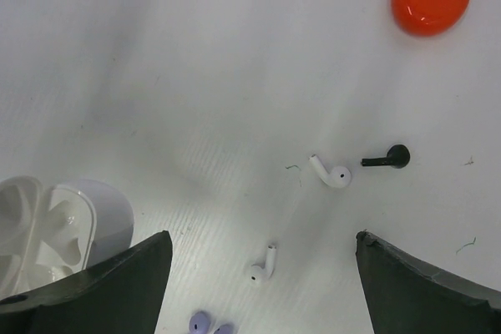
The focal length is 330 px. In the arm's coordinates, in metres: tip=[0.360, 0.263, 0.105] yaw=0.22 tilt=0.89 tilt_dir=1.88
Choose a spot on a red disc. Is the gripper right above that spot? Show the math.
Red disc: pixel (429, 12)
Going straight down, the gripper lands at: (276, 224)
Gap right in the picture ≈ 0.101 m
Gap up in the picture ≈ 0.140 m
Picture right, in the arm's axes = (cos(yaw), sin(yaw)) = (cos(0.22), sin(0.22)) = (0.976, 0.218)
Picture up, in the arm's axes = (-sin(yaw), cos(yaw)) = (-0.218, 0.976)
Move = gap right × picture right + gap up × picture up = 0.101 × (0.976, 0.218) + 0.140 × (-0.218, 0.976) = (0.068, 0.159) m
Target = tip + move = (0.360, 0.263) + (0.068, 0.159) = (0.428, 0.422) m
Length of the move = √(0.068² + 0.159²) = 0.173 m
Lined up (within 0.02 m)? 0.173 ≥ 0.02, so no
